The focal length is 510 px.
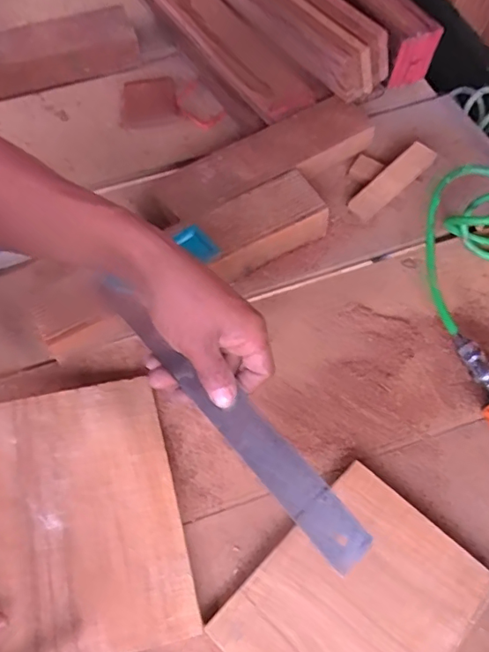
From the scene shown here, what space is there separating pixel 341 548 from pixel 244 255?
292 mm

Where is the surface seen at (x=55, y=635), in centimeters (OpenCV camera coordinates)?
(-14.3, 23.4, 36.9)

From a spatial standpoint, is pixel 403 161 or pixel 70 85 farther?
pixel 70 85

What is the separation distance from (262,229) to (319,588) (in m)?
0.331

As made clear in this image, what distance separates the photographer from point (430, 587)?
0.407m

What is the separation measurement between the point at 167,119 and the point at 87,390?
37.6 cm

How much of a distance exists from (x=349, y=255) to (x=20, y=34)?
19.51 inches

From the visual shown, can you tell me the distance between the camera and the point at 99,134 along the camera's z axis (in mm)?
659

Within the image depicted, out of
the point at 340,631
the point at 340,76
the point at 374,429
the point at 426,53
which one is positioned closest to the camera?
the point at 340,631

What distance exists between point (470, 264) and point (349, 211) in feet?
0.466

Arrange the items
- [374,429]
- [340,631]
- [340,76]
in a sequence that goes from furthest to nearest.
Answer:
1. [340,76]
2. [374,429]
3. [340,631]

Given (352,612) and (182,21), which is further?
(182,21)

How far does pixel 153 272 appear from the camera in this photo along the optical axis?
1.205 feet

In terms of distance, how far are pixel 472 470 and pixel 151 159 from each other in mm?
500

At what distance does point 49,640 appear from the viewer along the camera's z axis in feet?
1.205

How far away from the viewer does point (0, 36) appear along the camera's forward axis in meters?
0.645

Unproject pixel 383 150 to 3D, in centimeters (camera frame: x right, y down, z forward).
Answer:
(16.6, -21.0, 63.5)

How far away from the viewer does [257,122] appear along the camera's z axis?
0.630 metres

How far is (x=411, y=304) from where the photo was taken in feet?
1.803

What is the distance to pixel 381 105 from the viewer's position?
2.221 ft

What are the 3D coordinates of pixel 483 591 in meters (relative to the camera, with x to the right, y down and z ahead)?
(0.187, 0.209, 0.403)

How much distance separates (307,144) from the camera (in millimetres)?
592

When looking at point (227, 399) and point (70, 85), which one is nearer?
point (227, 399)
